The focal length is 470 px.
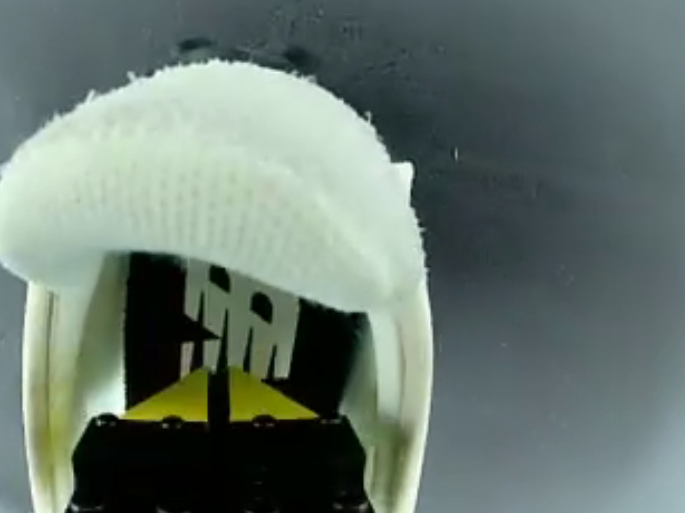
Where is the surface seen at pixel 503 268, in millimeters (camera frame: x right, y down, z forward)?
(58, 6, 163)

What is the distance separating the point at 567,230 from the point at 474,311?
0.046 m

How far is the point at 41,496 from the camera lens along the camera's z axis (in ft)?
0.249

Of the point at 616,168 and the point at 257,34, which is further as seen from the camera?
the point at 616,168

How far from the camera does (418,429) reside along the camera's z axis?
82 mm

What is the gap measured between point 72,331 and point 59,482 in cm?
3.6

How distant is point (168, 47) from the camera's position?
135 mm

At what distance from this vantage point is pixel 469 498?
186 millimetres

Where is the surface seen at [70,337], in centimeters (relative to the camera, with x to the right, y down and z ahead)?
(-4.8, 1.6, 7.4)

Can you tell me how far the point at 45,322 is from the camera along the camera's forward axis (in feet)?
0.219

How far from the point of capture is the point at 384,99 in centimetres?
14.6

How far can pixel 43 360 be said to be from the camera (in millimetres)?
70

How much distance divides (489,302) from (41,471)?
0.146m

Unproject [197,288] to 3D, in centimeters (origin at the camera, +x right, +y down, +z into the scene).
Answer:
(-3.5, 0.8, 11.3)

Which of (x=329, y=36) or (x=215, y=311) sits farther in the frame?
(x=329, y=36)

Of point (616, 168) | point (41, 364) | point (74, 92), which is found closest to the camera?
point (41, 364)

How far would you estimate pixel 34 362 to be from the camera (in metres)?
0.069

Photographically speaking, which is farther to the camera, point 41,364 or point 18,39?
point 18,39

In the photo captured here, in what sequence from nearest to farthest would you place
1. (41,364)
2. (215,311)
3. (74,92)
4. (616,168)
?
(41,364) → (215,311) → (74,92) → (616,168)

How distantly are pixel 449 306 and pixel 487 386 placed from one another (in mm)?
39

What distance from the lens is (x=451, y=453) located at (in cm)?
17.9

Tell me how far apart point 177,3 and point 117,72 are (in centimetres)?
3.2
